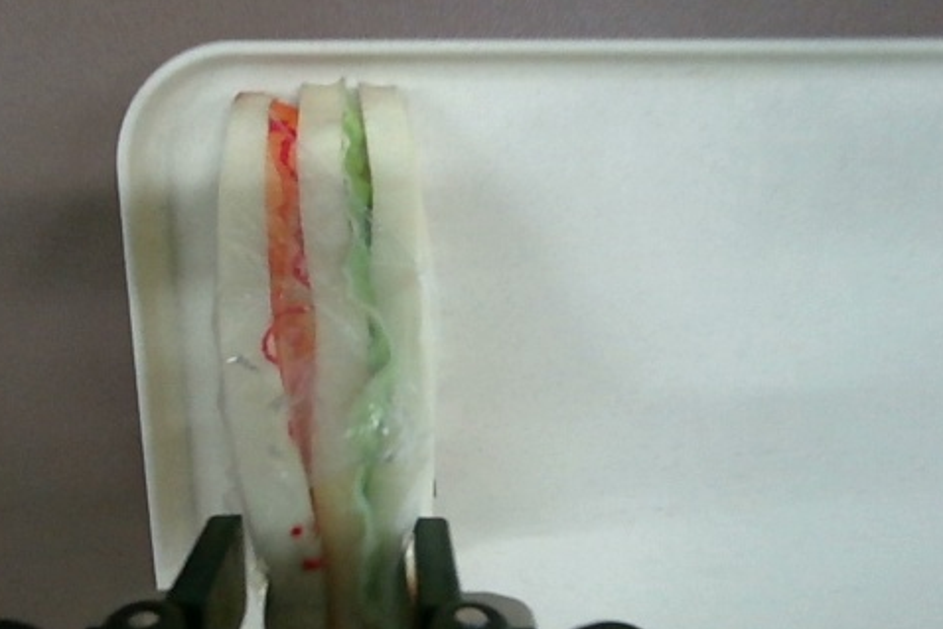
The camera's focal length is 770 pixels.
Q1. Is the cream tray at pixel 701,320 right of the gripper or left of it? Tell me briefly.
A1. Right, no doubt.

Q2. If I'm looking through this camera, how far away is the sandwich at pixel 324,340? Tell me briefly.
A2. 147 millimeters from the camera.

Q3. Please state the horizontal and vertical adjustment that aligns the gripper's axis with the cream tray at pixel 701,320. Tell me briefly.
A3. Move 110 millimeters to the right and 36 millimeters up.

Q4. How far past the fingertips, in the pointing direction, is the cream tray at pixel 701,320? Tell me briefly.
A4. Approximately 81 millimeters.

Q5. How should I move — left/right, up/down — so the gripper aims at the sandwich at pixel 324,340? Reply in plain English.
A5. 0 millimeters to the left and 49 millimeters up in the gripper's own frame.

